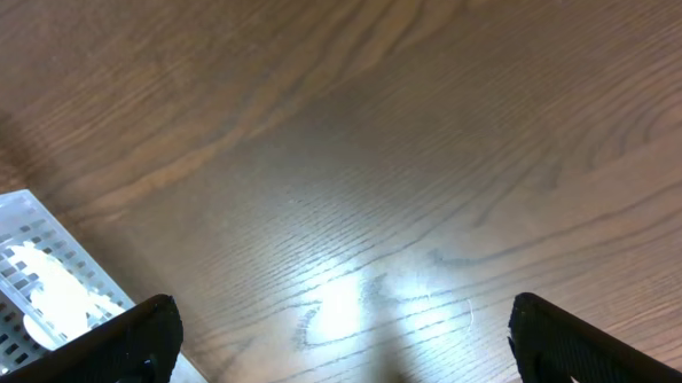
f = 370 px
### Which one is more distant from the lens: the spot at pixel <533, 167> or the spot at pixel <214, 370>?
spot at pixel <214, 370>

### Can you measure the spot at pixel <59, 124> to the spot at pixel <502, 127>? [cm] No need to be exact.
41

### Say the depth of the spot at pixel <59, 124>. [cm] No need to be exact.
34

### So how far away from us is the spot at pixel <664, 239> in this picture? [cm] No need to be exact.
36

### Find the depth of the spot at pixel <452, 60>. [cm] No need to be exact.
32

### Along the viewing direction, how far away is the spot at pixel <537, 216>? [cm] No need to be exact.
35

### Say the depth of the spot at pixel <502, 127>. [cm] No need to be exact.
33

